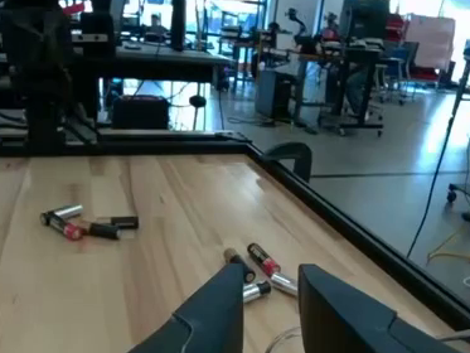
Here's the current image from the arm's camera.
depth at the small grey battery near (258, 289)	38 cm
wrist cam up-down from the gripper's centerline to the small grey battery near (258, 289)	down 14 cm
